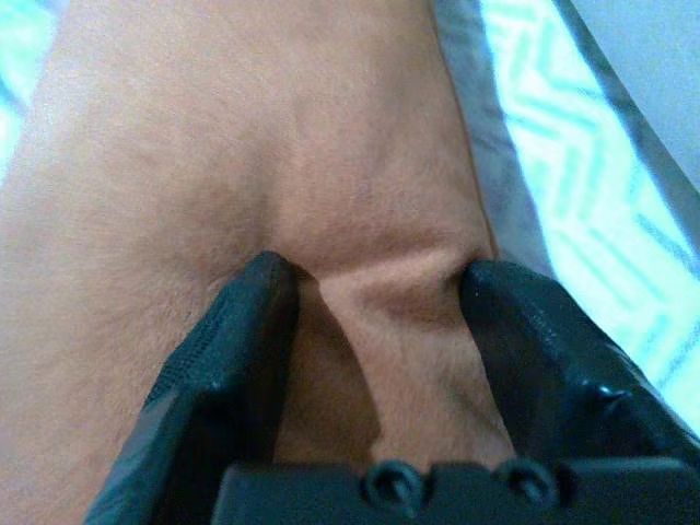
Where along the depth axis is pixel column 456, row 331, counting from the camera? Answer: ~0.097 metres
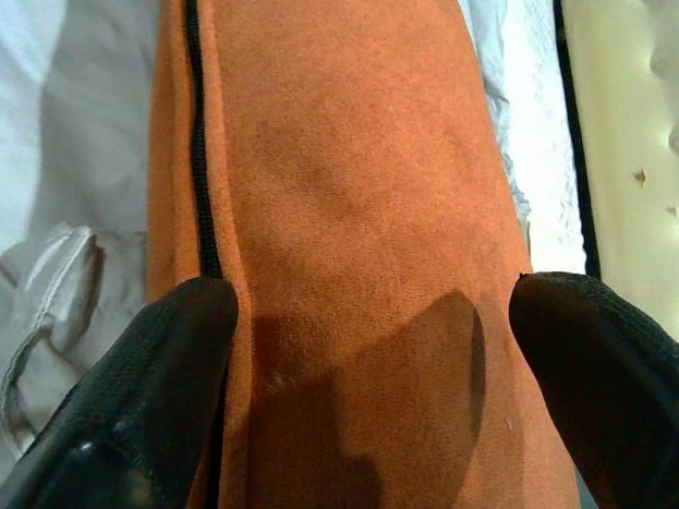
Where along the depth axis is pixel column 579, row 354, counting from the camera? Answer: ~0.076 metres
